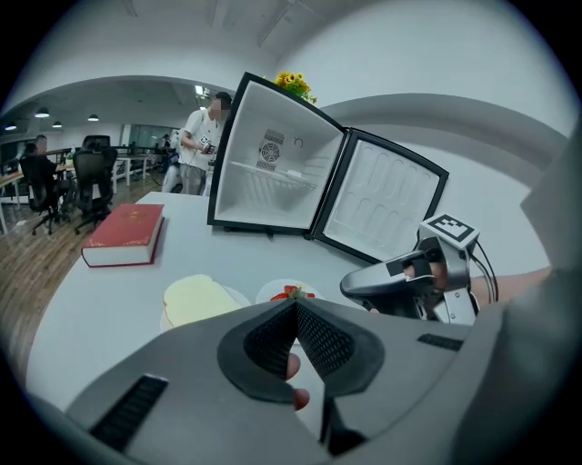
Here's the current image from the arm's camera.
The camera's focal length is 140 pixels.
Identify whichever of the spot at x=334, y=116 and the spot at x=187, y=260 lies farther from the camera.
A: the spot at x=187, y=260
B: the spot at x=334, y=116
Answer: B: the spot at x=334, y=116
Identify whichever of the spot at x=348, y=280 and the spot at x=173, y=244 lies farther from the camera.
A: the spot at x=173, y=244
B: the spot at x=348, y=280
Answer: A: the spot at x=173, y=244
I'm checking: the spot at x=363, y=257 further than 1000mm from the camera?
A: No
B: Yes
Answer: A: No
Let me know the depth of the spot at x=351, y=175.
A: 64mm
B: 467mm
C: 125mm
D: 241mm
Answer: B: 467mm
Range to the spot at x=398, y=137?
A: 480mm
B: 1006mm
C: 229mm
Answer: A: 480mm
